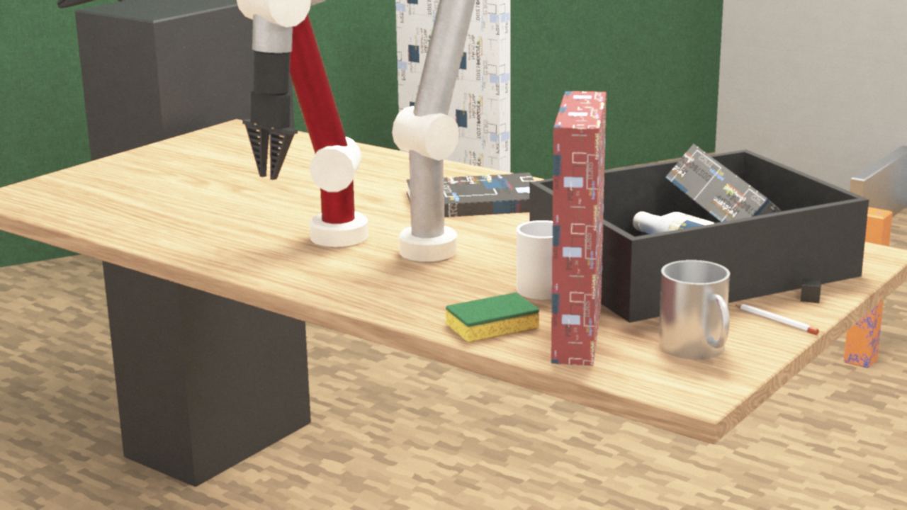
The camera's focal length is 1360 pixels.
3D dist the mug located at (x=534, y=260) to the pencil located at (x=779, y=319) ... 0.35 meters.
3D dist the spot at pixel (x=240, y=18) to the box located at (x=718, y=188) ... 1.34 meters.
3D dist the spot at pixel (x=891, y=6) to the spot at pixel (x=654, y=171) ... 3.06 meters.
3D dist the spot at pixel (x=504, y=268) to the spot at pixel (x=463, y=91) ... 2.15 meters.
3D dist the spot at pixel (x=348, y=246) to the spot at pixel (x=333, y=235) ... 0.03 meters.
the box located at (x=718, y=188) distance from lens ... 2.05 meters.
